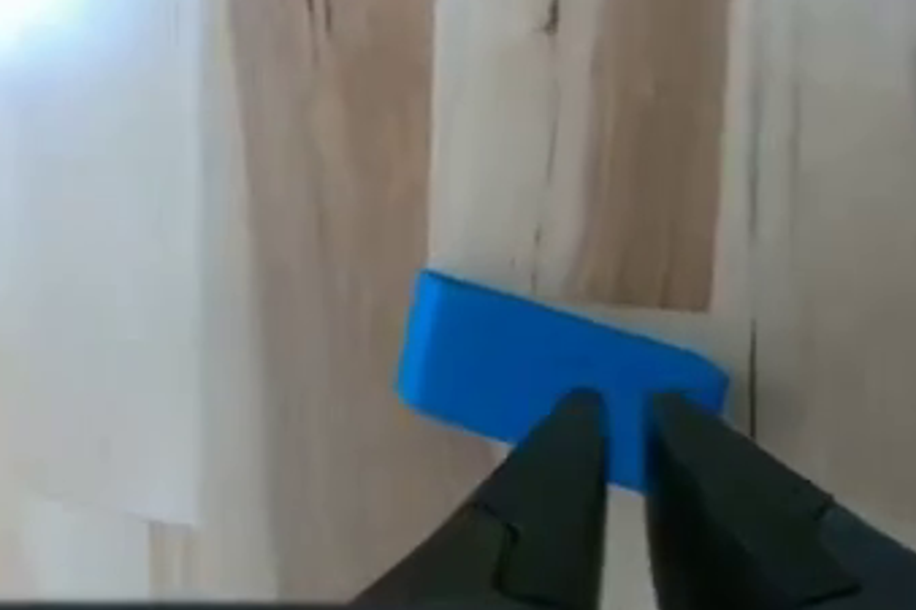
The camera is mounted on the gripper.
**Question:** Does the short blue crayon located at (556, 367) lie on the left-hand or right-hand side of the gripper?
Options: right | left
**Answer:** left

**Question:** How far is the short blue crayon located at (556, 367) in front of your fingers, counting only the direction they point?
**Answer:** 13 mm

